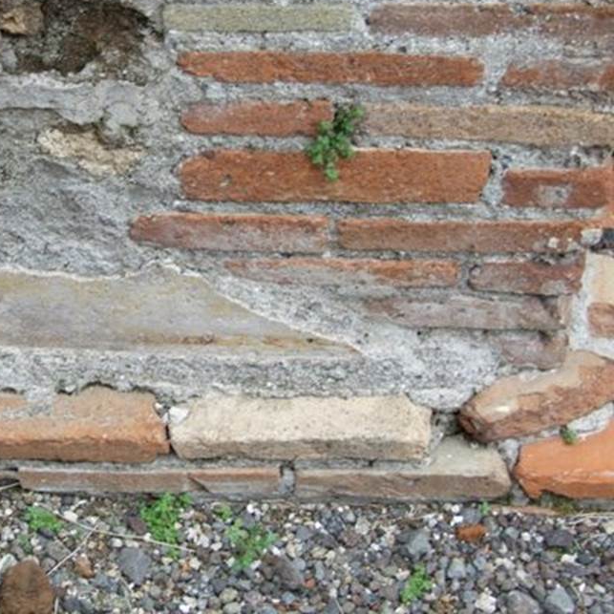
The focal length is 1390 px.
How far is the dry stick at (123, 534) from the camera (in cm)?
265.2
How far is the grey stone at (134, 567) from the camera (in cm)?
259.0
